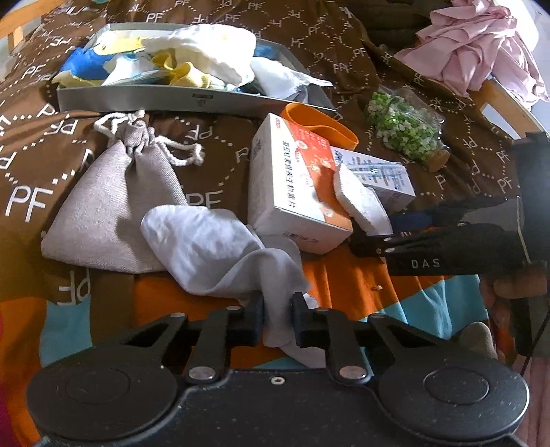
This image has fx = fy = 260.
- pixel (270,279) depth value: 14.0 cm.
- lens-to-pixel (250,114) distance: 28.0 cm.
- range to pixel (320,135): 27.2 cm.
- depth at pixel (78,219): 12.9 cm.
- spatial distance pixel (270,279) to pixel (78,219): 13.0 cm.
- distance from camera to pixel (238,286): 14.5 cm.
